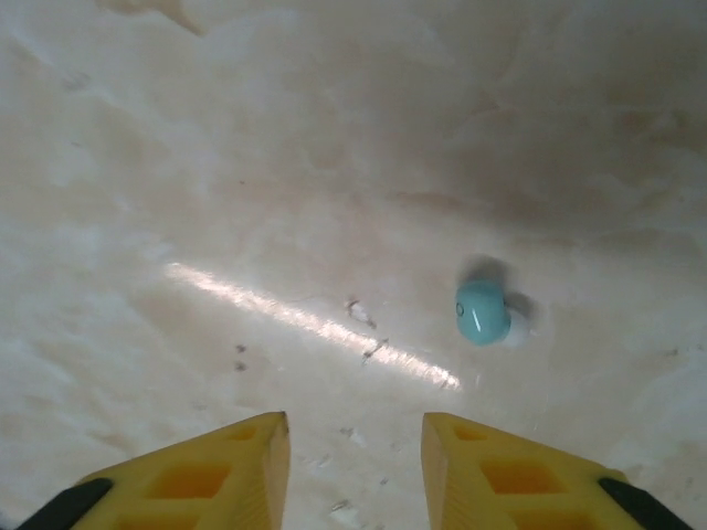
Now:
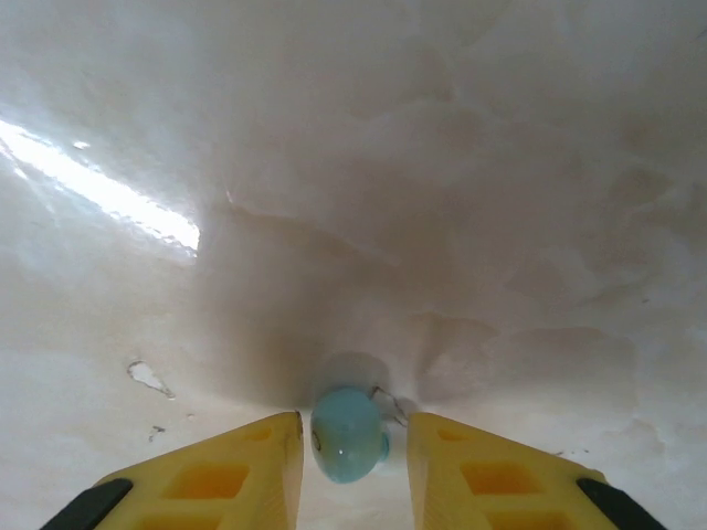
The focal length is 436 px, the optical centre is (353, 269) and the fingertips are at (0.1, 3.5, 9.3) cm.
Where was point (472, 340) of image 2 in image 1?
[560, 252]
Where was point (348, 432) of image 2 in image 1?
[481, 310]
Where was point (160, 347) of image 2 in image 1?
[366, 290]
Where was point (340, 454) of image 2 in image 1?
[477, 324]
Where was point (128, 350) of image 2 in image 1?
[348, 295]
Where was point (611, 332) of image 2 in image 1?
[666, 229]
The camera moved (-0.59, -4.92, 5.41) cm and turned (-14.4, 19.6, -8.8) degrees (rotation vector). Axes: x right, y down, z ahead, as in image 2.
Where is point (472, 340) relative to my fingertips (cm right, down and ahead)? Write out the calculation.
Match in image 1: (560, 252)
Lens distortion: small
With the camera's turn undone = (560, 252) rotated by (14.4, -19.6, 8.8) degrees = (409, 165)
Parallax in y = 165 - 340 = -175 px
Pixels from centre = 165 - 269 = -104 px
Depth = (focal length × move down - pixels from centre × move ahead) / parallax = (436 × (-4.92) - (-104) × 5.41) / (-175) = (-2145.12 - (-562.64)) / (-175) = -1582.48 / (-175) = 9.0 cm
Right of the camera = (x - centre x) × depth / focal length = (472 - 353) × 9.0 / 436 = 2.5 cm
Down from the camera = (y - centre y) × depth / focal length = (340 - 269) × 9.0 / 436 = 1.5 cm
Offset = (right, down, depth) - fingertips = (2.5, 1.5, 9.0) - (0.1, 3.5, 9.3) = (2.4, -2.0, -0.3) cm
Would closing now pinch that exact spot? no
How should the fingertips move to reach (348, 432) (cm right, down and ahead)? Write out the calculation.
Match in image 1: (481, 310)
Lens distortion: small
With the camera's turn undone = (481, 310) rotated by (14.4, -19.6, 8.8) degrees = (329, 207)
Parallax in y = 207 - 432 = -225 px
Pixels from centre = 207 - 269 = -62 px
Depth = (focal length × move down - pixels from centre × move ahead) / parallax = (436 × (-4.92) - (-62) × 5.41) / (-225) = (-2145.12 - (-335.42)) / (-225) = -1809.7 / (-225) = 8.0 cm
Right of the camera = (x - centre x) × depth / focal length = (348 - 353) × 8.0 / 436 = -0.1 cm
Down from the camera = (y - centre y) × depth / focal length = (432 - 269) × 8.0 / 436 = 3.0 cm
Offset = (right, down, depth) - fingertips = (-0.1, 3.0, 8.0) - (0.1, 3.5, 9.3) = (-0.2, -0.5, -1.3) cm
Would closing now pinch that exact spot? yes
